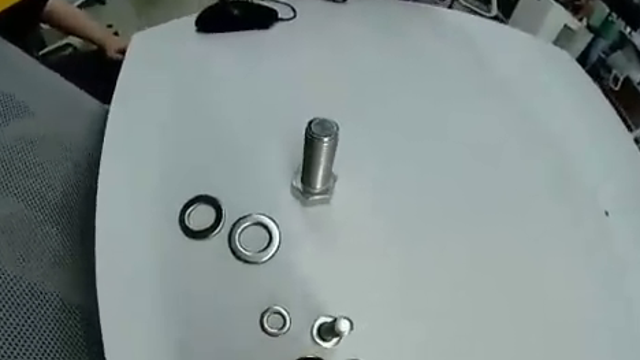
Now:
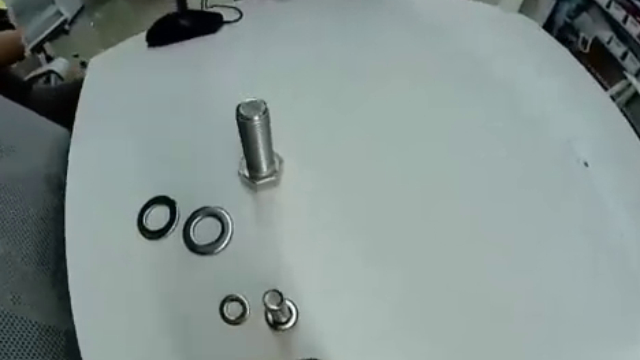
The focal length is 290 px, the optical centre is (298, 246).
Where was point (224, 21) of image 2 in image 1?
[279, 18]
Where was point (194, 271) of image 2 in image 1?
[237, 278]
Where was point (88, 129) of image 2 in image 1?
[127, 110]
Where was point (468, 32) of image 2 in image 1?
[513, 63]
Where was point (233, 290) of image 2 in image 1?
[275, 302]
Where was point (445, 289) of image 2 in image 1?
[470, 322]
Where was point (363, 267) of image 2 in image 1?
[401, 294]
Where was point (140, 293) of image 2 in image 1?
[177, 293]
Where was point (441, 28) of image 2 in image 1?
[488, 56]
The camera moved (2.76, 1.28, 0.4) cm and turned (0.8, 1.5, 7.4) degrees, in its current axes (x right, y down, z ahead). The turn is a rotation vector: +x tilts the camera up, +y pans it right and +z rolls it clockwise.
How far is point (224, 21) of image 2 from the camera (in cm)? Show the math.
In image 1: (279, 18)
Lens distortion: too large to triangulate
Depth ≈ 31.1 cm
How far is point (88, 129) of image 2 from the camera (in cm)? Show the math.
In image 1: (127, 110)
Lens distortion: too large to triangulate
Depth ≈ 24.4 cm
